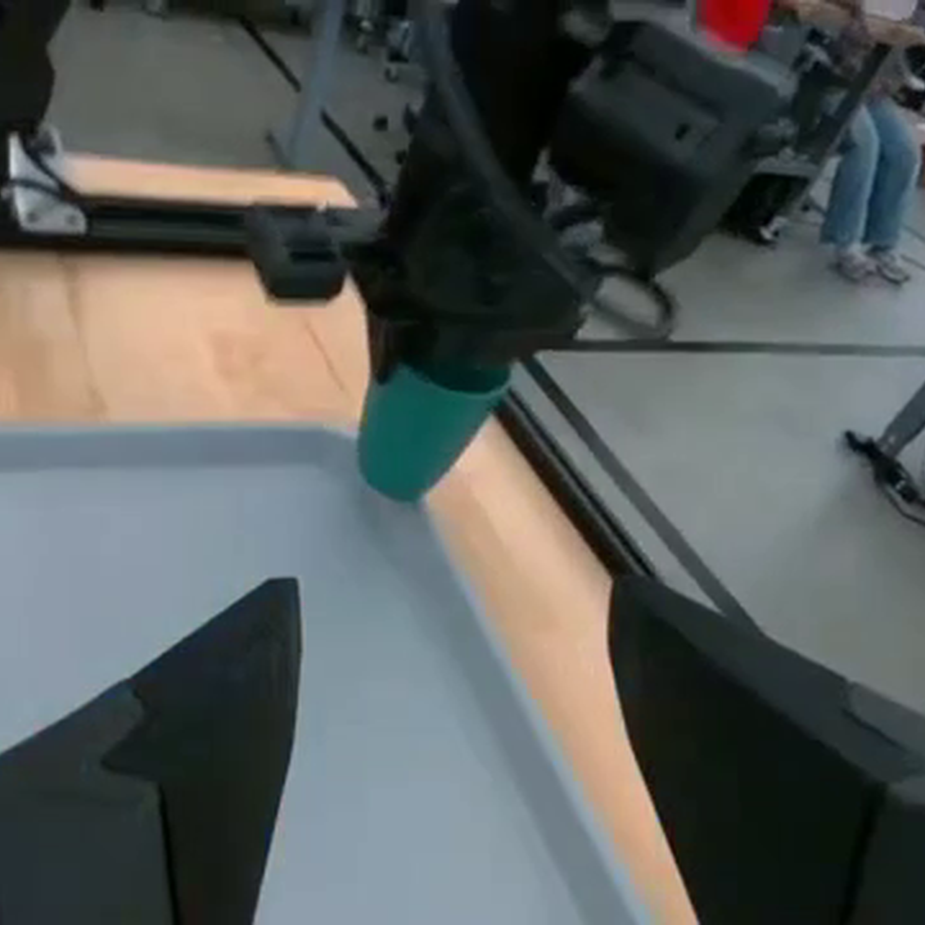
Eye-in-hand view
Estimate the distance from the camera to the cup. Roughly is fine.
About 438 millimetres
